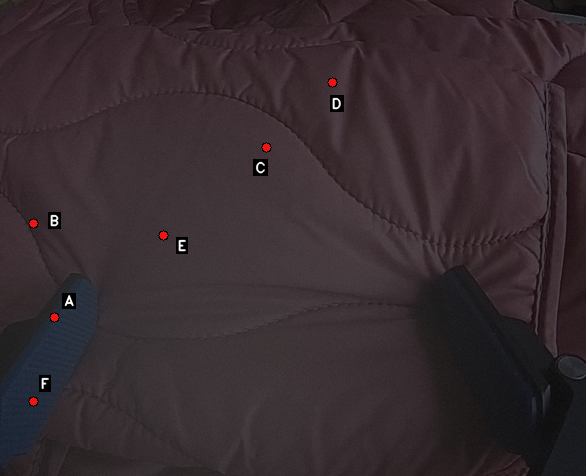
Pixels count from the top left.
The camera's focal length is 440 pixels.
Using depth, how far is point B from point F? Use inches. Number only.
2.3
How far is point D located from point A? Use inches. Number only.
3.8
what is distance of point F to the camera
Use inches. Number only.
2.9
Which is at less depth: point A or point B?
point A
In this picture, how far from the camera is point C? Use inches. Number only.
4.5
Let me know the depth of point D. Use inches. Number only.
4.7
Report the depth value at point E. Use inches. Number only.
4.2
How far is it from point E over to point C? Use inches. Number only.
1.4
